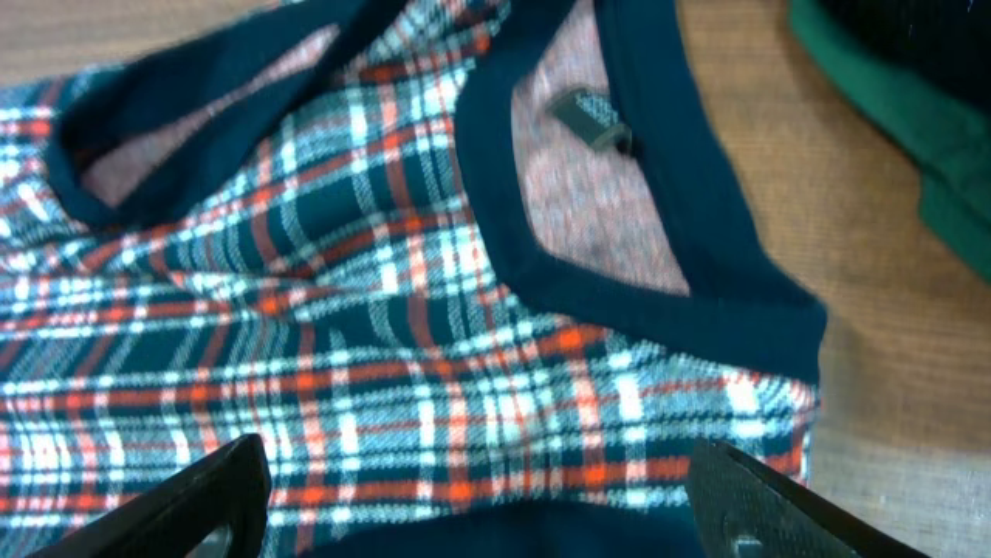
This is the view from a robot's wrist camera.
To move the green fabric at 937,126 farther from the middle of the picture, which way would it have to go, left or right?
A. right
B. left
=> A
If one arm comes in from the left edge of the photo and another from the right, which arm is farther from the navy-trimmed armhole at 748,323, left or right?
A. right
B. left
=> B
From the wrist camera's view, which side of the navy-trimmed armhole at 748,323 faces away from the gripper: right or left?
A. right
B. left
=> A
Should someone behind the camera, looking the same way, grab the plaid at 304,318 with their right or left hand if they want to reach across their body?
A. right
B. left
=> A
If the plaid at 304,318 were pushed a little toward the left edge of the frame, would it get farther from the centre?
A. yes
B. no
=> A
